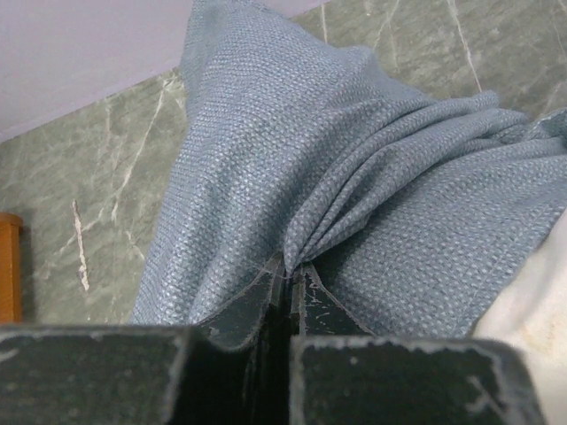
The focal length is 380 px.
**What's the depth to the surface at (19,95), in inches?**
17.5 in.

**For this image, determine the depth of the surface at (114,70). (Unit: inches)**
17.9 in.

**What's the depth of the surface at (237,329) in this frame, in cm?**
7.7 cm.

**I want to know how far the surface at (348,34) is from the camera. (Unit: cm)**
43.7 cm.

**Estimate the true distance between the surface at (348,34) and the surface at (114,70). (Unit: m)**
0.274 m.

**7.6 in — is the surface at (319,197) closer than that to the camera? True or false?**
True.

